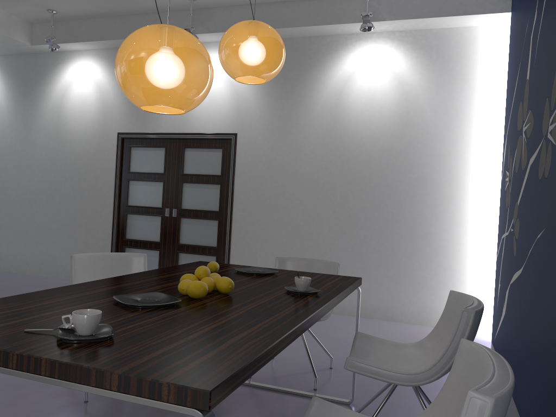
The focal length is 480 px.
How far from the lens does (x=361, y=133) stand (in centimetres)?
542

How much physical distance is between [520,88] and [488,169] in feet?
4.65

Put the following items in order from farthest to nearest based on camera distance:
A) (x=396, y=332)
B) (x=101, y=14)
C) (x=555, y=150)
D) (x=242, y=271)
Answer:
1. (x=101, y=14)
2. (x=396, y=332)
3. (x=242, y=271)
4. (x=555, y=150)

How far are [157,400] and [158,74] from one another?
105 cm

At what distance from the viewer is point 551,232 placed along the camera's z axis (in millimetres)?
2361

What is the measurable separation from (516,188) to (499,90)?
176 cm

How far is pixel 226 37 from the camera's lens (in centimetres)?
246

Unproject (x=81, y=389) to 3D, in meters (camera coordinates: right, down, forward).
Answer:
(-0.47, 0.44, 1.16)

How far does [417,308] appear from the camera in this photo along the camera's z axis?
520 centimetres

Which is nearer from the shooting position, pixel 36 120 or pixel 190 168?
pixel 190 168

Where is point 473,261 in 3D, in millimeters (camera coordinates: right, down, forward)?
(2041, 558, 5021)

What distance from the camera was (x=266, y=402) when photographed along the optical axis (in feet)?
9.58

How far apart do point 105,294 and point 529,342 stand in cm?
234

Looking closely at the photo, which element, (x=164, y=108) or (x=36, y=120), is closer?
(x=164, y=108)

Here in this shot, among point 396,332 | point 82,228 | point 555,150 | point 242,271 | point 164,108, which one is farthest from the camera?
point 82,228

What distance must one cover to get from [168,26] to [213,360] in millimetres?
1152

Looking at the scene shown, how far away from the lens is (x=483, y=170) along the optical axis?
197 inches

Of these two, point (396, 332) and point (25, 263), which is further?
point (25, 263)

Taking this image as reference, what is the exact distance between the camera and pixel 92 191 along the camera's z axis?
6.62 metres

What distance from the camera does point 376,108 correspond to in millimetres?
5376

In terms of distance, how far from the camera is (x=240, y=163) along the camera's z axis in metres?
5.90

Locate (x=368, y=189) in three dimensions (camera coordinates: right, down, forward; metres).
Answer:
(1.01, -0.21, 5.39)

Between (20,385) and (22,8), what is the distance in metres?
5.06
